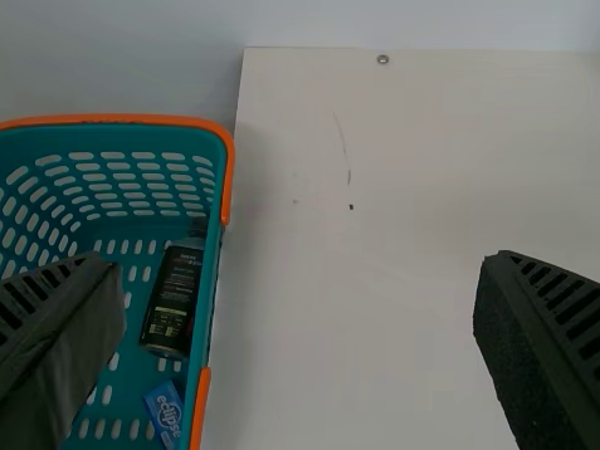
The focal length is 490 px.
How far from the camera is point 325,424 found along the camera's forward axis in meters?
0.409

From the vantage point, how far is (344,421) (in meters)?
0.409

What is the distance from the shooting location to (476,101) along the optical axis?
551 millimetres

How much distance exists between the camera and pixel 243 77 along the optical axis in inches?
22.99

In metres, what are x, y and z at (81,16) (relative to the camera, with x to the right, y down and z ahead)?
(-0.250, -0.239, 0.575)

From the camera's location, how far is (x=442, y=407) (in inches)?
16.05

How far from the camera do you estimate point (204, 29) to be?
1.906 ft

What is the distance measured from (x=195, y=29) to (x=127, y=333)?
0.369m

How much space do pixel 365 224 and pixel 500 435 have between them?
0.731ft

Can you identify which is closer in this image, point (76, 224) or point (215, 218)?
point (215, 218)

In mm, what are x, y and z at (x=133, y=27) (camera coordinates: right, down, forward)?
(-193, -232, 583)

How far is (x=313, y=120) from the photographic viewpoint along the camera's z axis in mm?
551

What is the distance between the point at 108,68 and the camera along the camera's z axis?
64.3 centimetres

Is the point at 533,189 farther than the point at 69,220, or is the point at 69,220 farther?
the point at 69,220

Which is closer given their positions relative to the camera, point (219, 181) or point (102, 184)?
point (219, 181)

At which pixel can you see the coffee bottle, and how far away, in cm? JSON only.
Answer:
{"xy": [172, 296], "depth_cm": 54.5}

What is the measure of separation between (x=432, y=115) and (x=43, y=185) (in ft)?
1.463

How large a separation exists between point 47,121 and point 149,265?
21.0 centimetres

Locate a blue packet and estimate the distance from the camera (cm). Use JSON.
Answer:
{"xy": [162, 412], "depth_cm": 53.2}
